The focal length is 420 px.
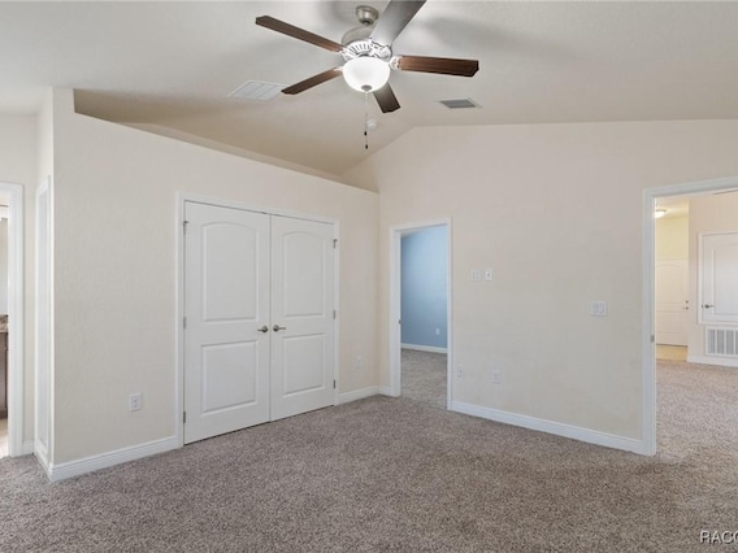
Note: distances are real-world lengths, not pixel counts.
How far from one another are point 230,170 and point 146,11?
1635 mm

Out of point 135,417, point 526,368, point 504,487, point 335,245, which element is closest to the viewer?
point 504,487

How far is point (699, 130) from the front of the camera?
3.08 meters

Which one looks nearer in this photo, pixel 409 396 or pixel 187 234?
pixel 187 234

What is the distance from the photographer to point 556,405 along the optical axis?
147 inches

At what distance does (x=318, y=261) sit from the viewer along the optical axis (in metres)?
4.61

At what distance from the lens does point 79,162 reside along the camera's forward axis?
3.03 m

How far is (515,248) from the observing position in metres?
4.05

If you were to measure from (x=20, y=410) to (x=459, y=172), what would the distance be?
447cm

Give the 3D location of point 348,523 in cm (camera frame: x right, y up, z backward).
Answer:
(-11, -139, -234)

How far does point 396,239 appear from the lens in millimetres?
5160

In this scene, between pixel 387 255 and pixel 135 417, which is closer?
pixel 135 417

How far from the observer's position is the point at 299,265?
4413mm

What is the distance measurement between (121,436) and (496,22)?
3.76 metres

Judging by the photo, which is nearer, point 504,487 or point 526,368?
point 504,487

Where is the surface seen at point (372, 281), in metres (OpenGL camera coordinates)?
(0.04, -0.06, -5.18)

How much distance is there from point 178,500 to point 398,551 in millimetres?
1428

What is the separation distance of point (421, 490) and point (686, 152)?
10.4 feet

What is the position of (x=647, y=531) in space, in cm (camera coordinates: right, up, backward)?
(151, -138, -222)

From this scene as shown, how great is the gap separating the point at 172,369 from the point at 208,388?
379mm

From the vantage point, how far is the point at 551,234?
12.5ft

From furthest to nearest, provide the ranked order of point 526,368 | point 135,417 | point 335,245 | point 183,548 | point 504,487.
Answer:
point 335,245 > point 526,368 > point 135,417 > point 504,487 > point 183,548

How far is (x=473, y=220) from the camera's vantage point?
4.36 meters
